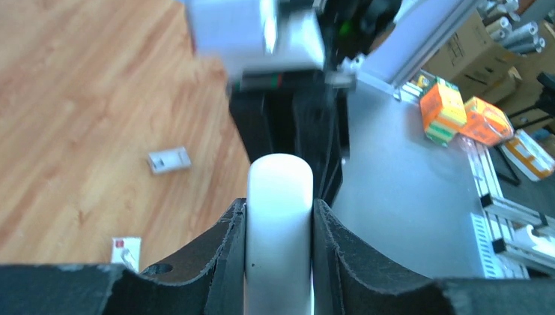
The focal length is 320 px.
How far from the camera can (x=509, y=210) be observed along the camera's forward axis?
71.3cm

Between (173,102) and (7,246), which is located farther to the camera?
(173,102)

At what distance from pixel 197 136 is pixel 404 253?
407mm

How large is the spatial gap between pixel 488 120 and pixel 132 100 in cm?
79.5

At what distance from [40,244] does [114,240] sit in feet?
0.26

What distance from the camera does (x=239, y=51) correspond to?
5.90 inches

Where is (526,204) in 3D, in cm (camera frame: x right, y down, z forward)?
(191.8, 36.0, 242.3)

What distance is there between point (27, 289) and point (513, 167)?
10.842 feet

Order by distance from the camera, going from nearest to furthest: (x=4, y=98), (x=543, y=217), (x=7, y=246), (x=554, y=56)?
(x=7, y=246) < (x=4, y=98) < (x=543, y=217) < (x=554, y=56)

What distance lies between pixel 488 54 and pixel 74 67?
282.6 centimetres

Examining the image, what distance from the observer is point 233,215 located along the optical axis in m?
0.12

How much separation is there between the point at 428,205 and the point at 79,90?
0.66 meters

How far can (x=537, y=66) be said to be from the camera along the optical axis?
8.409 ft

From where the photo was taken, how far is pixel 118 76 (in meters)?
0.53

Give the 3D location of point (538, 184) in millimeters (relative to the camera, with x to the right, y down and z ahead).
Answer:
(2215, 225, 2672)

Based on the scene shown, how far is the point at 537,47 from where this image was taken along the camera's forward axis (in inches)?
92.63

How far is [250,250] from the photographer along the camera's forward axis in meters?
0.09

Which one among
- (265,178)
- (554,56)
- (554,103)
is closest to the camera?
(265,178)

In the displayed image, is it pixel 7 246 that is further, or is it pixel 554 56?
pixel 554 56

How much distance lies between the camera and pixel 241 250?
87 mm

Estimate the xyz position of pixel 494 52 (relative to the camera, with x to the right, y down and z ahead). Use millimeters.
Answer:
(1661, -800, 2450)

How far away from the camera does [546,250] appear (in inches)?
27.84

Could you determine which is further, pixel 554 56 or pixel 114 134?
pixel 554 56
